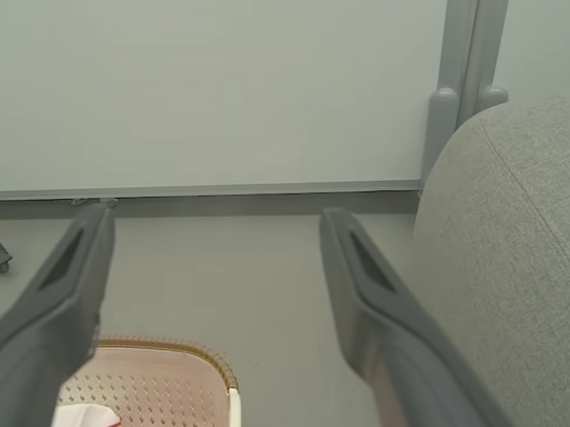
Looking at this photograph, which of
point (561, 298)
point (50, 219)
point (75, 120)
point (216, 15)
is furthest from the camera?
point (50, 219)

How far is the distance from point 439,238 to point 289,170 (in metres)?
0.410

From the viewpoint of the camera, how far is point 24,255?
867mm

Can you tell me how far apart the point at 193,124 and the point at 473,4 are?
0.436 meters

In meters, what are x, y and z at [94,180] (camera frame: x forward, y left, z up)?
(0.885, 0.340, 0.058)

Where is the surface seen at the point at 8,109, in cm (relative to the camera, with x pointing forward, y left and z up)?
(80.1, 46.3, 17.4)

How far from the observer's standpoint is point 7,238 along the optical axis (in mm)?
911

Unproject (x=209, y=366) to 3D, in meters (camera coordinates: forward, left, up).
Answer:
(0.506, 0.074, -0.149)

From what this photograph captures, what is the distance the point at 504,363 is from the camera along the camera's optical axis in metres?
0.361

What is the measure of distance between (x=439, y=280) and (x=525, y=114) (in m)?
0.166

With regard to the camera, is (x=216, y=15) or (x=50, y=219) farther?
(x=50, y=219)

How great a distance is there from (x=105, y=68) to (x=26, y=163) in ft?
0.817

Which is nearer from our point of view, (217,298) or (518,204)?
(518,204)

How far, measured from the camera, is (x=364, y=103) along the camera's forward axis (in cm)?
80.6

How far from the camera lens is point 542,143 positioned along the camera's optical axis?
0.442m

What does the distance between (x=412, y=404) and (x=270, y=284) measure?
73.6 cm

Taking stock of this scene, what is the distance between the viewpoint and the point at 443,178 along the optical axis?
0.526 meters

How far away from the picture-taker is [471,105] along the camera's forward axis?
0.807 m

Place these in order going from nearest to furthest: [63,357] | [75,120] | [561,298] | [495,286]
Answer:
[63,357]
[561,298]
[495,286]
[75,120]

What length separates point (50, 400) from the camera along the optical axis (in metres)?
0.075

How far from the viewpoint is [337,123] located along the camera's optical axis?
82.5cm

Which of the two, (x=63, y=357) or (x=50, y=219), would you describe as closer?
(x=63, y=357)

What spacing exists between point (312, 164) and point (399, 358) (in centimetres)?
79.6
